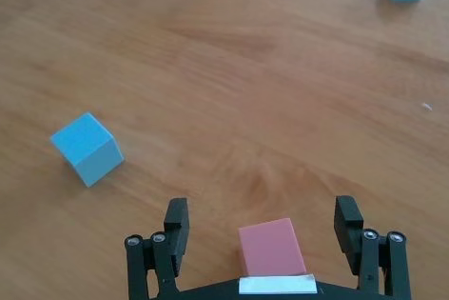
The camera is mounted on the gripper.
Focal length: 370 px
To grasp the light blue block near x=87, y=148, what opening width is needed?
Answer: 31 millimetres
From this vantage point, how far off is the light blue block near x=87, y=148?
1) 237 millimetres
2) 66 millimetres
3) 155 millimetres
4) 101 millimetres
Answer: 1
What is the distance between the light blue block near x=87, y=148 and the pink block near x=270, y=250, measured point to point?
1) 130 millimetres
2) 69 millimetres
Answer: 1
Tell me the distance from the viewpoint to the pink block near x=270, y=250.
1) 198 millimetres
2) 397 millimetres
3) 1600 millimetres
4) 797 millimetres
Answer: 1
